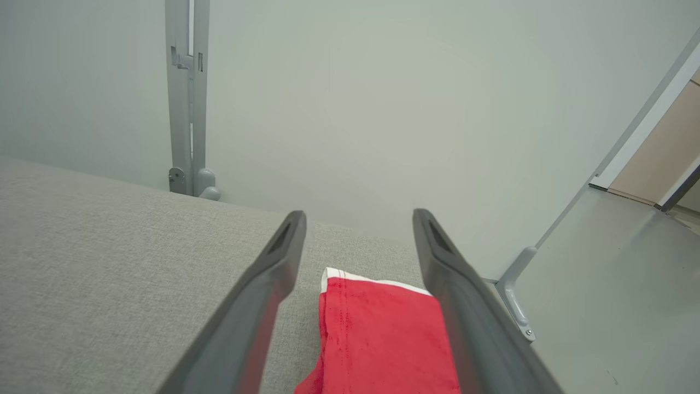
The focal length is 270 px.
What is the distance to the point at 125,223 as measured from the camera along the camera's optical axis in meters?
0.283

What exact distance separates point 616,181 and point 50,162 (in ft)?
17.091

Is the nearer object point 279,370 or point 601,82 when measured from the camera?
point 279,370

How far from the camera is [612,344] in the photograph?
123.4 cm

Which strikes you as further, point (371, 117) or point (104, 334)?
point (371, 117)

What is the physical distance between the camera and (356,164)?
2.094 feet

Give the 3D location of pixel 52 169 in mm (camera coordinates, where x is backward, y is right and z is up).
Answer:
(-334, -387, 34)

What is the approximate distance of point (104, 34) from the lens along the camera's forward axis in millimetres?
465

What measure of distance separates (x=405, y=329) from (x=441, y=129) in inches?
19.42

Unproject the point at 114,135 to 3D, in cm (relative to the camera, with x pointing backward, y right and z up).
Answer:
(-56.2, -50.4, 13.0)

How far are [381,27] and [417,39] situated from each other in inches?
2.88

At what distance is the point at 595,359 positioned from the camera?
1126 mm

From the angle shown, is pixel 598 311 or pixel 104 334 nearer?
pixel 104 334

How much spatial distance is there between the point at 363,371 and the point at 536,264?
188.9 centimetres

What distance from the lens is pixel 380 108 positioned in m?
0.571

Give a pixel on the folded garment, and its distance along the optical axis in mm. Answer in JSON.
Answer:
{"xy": [382, 328], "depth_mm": 212}

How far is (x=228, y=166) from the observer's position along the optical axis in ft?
2.046

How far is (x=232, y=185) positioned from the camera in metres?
0.651
